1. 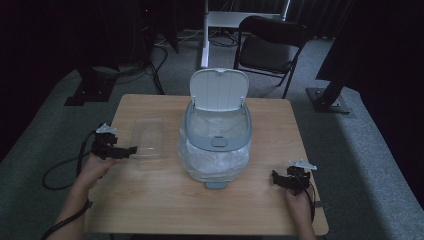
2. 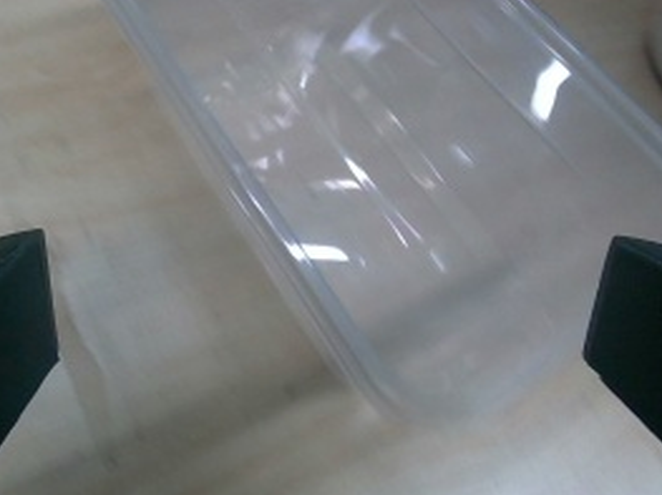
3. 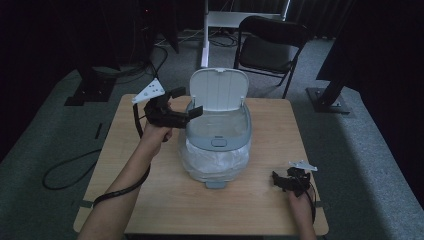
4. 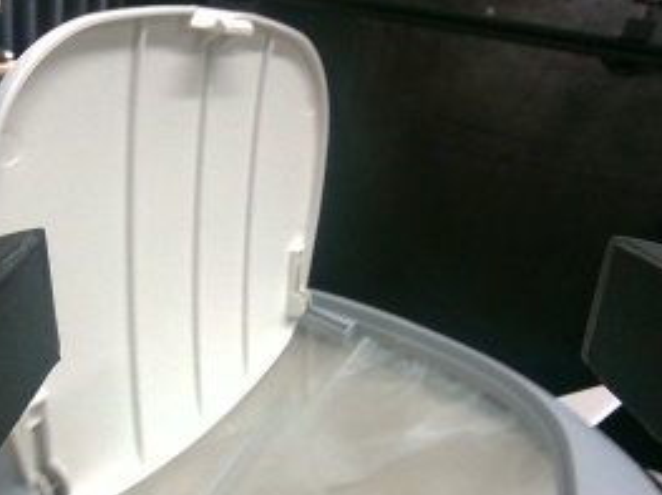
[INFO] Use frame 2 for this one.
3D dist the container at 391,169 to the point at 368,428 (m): 0.096
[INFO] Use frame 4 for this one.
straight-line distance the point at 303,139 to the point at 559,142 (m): 1.068
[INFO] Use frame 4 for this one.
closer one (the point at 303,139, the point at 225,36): point at 225,36
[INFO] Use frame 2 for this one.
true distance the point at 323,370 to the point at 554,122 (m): 0.153
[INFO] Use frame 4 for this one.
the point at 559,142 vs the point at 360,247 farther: point at 360,247
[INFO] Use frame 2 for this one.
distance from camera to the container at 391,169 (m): 0.213
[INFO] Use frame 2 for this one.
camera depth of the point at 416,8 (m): 0.256
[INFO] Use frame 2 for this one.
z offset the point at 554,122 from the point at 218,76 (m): 0.032
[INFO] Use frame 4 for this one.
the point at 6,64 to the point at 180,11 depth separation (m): 1.176
